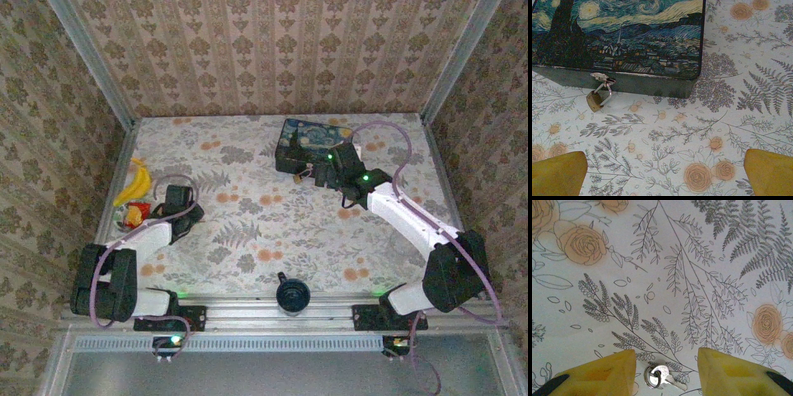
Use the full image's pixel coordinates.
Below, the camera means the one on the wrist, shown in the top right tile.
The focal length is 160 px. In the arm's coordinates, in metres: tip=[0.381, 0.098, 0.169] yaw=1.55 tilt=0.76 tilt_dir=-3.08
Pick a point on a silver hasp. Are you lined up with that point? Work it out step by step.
Silver hasp: pixel (600, 76)
Spot straight below the gripper: (672, 153)
Error right in the image ≈ -0.085 m
Error up in the image ≈ 0.094 m
Image right, in the arm's axes = (cos(yaw), sin(yaw)) = (cos(1.55), sin(1.55)) = (0.021, 1.000)
Image up, in the arm's axes = (-sin(yaw), cos(yaw)) = (-1.000, 0.021)
Move = error right × image right + error up × image up = -0.085 × (0.021, 1.000) + 0.094 × (-1.000, 0.021) = (-0.096, -0.083) m
Target = tip + move = (0.381, 0.098) + (-0.096, -0.083) = (0.285, 0.015) m
Distance to move = √((-0.096)² + (-0.083)²) = 0.127 m
Lined up (within 0.02 m)? 0.127 ≥ 0.02, so no
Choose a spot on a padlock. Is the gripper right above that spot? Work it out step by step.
Padlock: pixel (594, 101)
Spot straight below the gripper: (672, 153)
Error right in the image ≈ -0.117 m
Error up in the image ≈ 0.079 m
Image right, in the arm's axes = (cos(yaw), sin(yaw)) = (cos(1.55), sin(1.55)) = (0.021, 1.000)
Image up, in the arm's axes = (-sin(yaw), cos(yaw)) = (-1.000, 0.021)
Move = error right × image right + error up × image up = -0.117 × (0.021, 1.000) + 0.079 × (-1.000, 0.021) = (-0.081, -0.115) m
Target = tip + move = (0.381, 0.098) + (-0.081, -0.115) = (0.300, -0.017) m
Distance to move = √((-0.081)² + (-0.115)²) = 0.141 m
Lined up (within 0.02 m)? 0.141 ≥ 0.02, so no
